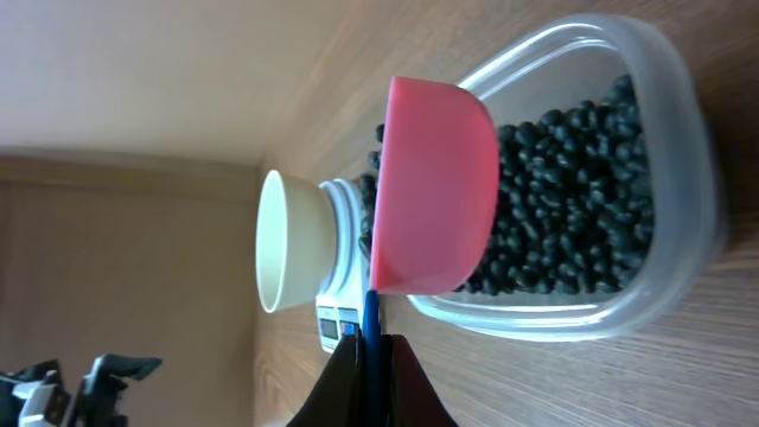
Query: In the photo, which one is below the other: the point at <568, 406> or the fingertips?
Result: The point at <568, 406>.
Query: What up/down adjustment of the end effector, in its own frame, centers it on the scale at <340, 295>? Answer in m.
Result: down by 0.210
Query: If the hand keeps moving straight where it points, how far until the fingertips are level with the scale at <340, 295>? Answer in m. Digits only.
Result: 0.305
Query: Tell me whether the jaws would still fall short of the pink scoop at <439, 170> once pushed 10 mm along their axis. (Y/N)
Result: Y.
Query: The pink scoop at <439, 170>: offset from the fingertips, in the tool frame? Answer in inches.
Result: right by 0.7, then up by 1.5, then forward by 1.2
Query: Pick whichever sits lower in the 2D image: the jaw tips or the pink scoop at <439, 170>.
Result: The jaw tips.
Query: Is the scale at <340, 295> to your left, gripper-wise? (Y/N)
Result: Y.
